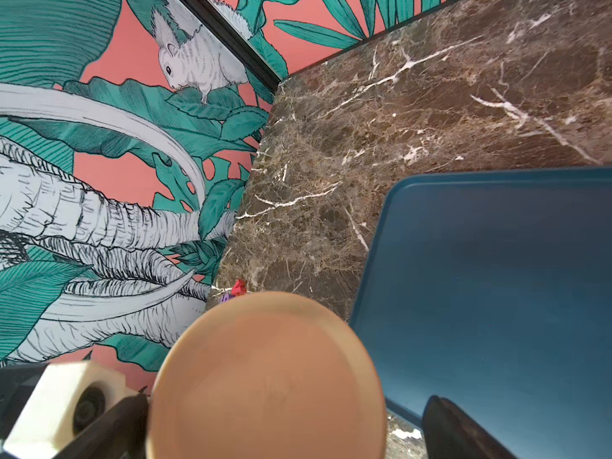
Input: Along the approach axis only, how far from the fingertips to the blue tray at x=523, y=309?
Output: The blue tray at x=523, y=309 is 15.4cm ahead.
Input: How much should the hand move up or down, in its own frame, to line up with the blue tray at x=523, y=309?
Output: Move 8.2cm down.
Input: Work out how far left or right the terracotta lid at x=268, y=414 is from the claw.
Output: Should be 0.6cm left.
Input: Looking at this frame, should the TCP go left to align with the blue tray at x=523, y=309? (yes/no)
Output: no
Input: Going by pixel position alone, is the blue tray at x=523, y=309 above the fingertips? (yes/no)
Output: Yes.
